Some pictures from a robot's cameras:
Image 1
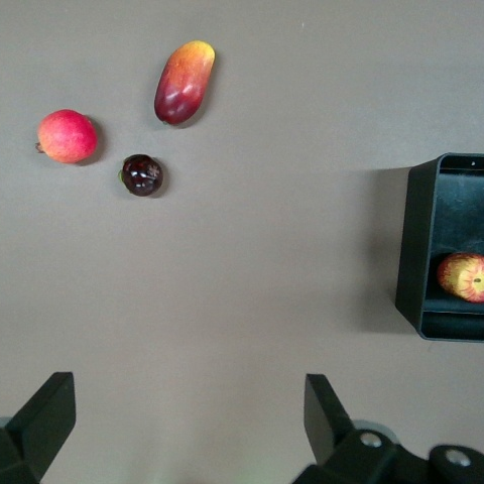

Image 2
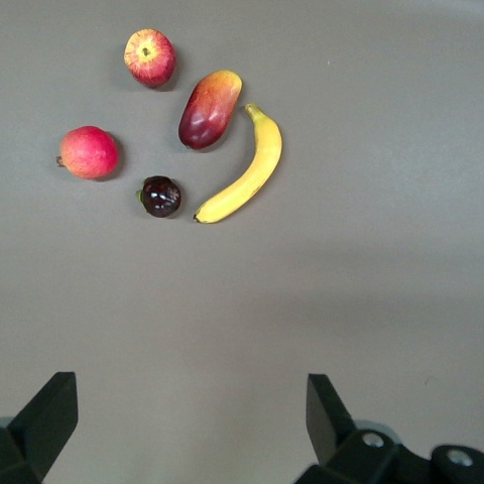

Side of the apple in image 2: left.
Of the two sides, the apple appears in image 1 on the right.
